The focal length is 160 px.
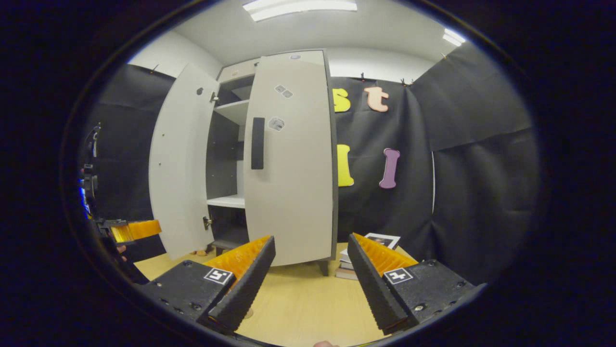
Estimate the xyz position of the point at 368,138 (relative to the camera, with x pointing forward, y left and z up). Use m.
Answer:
(0.905, -0.382, 0.284)

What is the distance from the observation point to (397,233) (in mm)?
905

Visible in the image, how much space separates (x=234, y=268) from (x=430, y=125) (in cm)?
122.5

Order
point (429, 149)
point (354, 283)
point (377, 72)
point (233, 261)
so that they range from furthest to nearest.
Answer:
point (377, 72)
point (429, 149)
point (354, 283)
point (233, 261)

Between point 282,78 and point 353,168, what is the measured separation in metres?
0.699

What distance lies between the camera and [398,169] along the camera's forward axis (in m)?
0.889

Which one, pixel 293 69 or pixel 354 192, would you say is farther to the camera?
pixel 354 192

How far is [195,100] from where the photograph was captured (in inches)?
15.51

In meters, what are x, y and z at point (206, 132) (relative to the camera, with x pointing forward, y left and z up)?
(0.510, 0.426, 0.211)

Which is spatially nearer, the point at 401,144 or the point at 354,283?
the point at 354,283

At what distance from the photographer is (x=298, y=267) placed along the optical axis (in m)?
0.620

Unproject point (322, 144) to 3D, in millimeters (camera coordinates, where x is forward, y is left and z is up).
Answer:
(445, -39, 109)

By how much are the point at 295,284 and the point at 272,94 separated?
2.637 feet

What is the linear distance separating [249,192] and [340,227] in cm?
75.9

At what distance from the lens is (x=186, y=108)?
36.5 cm

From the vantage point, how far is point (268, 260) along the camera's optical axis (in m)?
0.117

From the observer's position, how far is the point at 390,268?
0.077m

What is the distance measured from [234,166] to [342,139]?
2.208ft

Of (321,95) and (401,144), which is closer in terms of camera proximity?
(321,95)

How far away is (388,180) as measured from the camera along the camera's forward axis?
0.904 m

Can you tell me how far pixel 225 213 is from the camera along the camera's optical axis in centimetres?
69.4

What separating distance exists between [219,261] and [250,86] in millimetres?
801

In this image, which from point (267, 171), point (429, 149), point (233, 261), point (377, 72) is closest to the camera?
point (233, 261)
